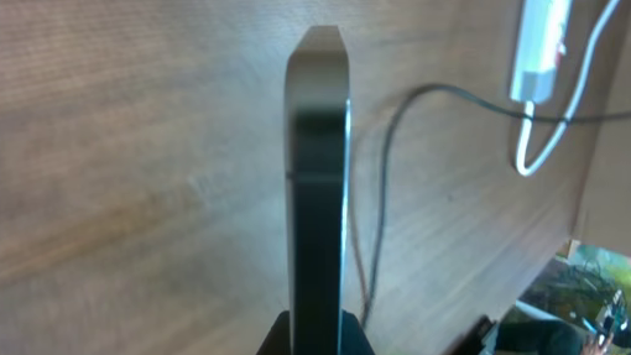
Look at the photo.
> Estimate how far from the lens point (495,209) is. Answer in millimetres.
459 millimetres.
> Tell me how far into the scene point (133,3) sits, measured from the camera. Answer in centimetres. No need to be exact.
15 centimetres.
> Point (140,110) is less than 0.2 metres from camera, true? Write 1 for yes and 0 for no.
1
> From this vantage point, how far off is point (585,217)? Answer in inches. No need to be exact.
31 inches.
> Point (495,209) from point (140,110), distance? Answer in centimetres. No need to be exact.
41 centimetres.
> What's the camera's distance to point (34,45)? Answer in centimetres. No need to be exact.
13 centimetres.
